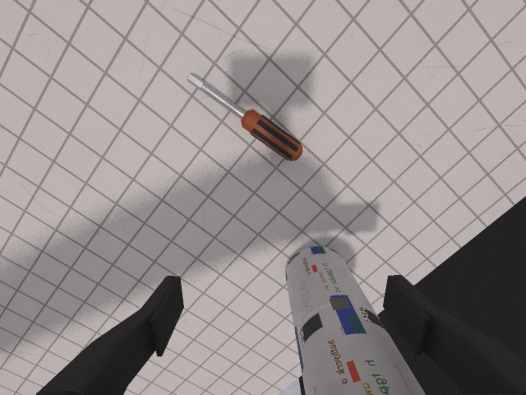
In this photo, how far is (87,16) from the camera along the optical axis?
0.145 metres

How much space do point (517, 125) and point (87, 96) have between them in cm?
30.9

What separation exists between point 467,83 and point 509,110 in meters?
0.041

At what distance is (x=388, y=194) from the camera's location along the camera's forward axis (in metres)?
0.186

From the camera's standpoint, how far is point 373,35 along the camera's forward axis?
0.151m

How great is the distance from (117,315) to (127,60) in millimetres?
218

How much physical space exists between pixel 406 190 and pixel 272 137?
4.61 inches

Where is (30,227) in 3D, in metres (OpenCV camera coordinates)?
(-0.190, 0.025, 0.189)

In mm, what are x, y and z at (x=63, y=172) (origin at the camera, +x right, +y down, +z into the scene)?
(-151, -19, 176)

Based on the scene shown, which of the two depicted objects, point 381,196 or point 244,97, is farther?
point 381,196

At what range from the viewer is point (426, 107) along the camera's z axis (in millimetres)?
165

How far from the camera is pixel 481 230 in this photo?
19.7cm

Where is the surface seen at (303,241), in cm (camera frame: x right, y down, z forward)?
(3.4, 3.8, 19.8)

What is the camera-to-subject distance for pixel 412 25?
150mm

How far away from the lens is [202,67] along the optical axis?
0.509 feet

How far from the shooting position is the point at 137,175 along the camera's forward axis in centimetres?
17.7

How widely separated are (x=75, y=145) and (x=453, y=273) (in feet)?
2.132

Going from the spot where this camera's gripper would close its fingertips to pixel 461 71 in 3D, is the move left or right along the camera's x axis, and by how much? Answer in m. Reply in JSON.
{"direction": "right", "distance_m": 0.125}

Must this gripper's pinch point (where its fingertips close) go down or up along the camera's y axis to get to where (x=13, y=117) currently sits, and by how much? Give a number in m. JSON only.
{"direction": "up", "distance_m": 0.107}

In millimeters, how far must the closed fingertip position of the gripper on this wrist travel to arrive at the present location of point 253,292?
98

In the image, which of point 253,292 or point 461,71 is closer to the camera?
point 461,71

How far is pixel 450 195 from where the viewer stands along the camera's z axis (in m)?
0.187

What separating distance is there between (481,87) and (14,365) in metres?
0.482

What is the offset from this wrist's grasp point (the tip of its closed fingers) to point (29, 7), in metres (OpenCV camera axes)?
(-0.155, -0.168, 0.019)
